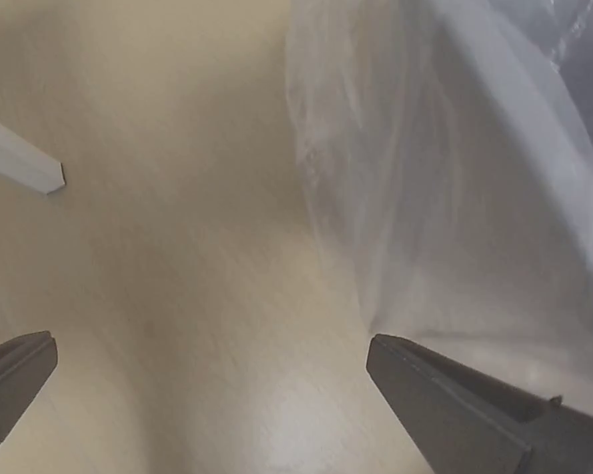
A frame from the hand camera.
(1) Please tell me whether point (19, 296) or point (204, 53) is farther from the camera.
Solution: point (204, 53)
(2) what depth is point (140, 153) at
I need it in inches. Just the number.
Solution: 11.2
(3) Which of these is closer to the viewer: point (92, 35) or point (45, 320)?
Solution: point (45, 320)
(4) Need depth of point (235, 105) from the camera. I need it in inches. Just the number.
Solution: 11.8
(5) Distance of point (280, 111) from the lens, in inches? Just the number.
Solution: 11.9
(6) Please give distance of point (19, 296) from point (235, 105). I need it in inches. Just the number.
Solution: 10.9
